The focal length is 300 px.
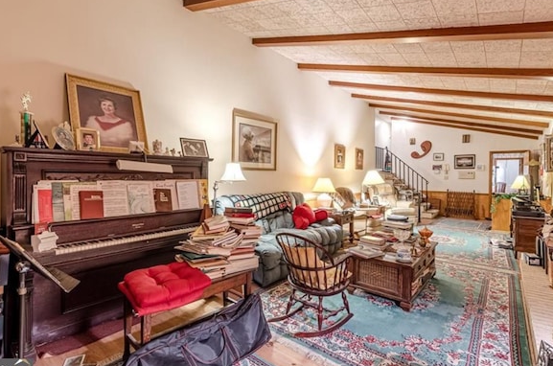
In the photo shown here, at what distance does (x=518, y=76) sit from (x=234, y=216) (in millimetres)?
4128

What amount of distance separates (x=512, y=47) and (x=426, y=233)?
7.62 ft

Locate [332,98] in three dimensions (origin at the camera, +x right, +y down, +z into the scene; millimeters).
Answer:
(1277, -1950, 6918)

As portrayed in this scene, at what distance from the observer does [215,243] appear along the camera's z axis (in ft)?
7.78

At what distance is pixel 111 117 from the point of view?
9.66 feet

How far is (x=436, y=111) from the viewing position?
25.7ft

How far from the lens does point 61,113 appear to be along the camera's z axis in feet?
8.88

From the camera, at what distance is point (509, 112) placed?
614 cm

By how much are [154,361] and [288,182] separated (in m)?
3.98

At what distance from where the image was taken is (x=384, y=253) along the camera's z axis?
10.9 feet

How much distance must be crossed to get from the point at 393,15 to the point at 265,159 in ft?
8.95

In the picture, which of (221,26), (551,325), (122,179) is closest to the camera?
(551,325)

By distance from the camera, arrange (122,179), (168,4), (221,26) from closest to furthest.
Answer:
1. (122,179)
2. (168,4)
3. (221,26)

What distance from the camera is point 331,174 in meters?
6.98

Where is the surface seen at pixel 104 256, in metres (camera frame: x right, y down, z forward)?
(-1.43, 0.61, 2.57)

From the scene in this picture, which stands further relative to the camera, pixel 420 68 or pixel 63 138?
pixel 420 68

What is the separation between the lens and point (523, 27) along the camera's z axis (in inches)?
112

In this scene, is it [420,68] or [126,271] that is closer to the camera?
[126,271]

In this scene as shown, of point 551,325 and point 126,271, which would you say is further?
point 126,271

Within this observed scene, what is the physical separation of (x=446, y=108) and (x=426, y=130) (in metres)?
3.32

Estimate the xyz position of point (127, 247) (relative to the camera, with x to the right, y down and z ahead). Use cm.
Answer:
(-124, 54, 258)

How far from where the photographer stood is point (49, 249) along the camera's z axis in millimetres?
2194

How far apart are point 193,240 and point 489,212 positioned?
32.5 ft
